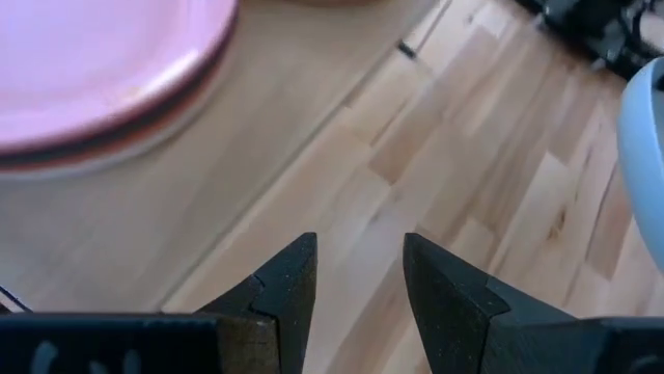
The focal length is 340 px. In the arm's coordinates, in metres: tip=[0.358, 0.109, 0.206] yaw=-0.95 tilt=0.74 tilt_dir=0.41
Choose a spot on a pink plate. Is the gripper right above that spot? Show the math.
Pink plate: pixel (100, 55)
Where the gripper would land: (301, 297)
Error right in the image ≈ -0.116 m
Error up in the image ≈ 0.094 m
Image right, in the arm's axes = (cos(yaw), sin(yaw)) = (cos(-0.95), sin(-0.95)) = (0.582, -0.813)
Image up, in the arm's axes = (-sin(yaw), cos(yaw)) = (0.813, 0.582)
Move = error right × image right + error up × image up = -0.116 × (0.582, -0.813) + 0.094 × (0.813, 0.582) = (0.009, 0.149) m
Target = tip + move = (0.358, 0.109) + (0.009, 0.149) = (0.367, 0.258) m
Length of the move = √(0.009² + 0.149²) = 0.149 m
Lined up (within 0.02 m)? 0.149 ≥ 0.02, so no
